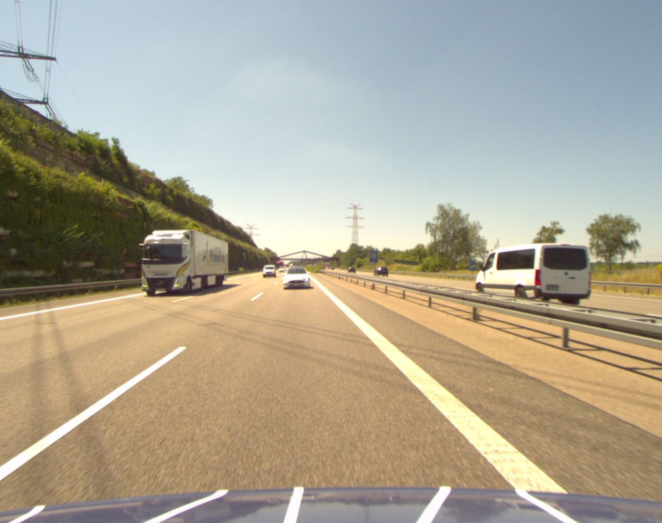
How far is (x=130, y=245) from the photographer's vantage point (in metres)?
41.1

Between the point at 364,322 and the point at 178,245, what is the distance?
16.0m

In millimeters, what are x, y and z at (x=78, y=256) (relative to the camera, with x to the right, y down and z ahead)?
(-18929, -351, 30717)

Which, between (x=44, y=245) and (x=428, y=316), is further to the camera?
(x=44, y=245)

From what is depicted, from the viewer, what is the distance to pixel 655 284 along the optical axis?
13.1 m

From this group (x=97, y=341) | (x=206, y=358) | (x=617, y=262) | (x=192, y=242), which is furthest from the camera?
(x=192, y=242)

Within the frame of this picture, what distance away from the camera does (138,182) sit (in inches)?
2344

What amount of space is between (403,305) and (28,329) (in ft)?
41.5

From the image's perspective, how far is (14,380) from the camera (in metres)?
6.32

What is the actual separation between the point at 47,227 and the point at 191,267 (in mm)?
10878

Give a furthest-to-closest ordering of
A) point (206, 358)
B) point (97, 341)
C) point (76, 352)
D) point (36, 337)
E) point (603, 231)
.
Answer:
point (603, 231)
point (36, 337)
point (97, 341)
point (76, 352)
point (206, 358)

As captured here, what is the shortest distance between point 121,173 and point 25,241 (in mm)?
33276

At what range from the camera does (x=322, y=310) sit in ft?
50.7

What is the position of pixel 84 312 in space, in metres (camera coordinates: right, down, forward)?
(-9.74, 2.01, 16.20)

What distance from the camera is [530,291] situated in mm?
16164

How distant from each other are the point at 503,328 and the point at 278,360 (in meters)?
6.50

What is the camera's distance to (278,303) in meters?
18.6

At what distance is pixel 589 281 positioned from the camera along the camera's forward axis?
42.6ft

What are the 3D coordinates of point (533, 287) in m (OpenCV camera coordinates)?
(7.07, 0.95, 15.90)

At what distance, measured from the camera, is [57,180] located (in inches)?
1162

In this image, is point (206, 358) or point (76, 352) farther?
point (76, 352)

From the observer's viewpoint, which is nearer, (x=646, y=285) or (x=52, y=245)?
(x=646, y=285)

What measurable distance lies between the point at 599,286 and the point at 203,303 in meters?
15.2
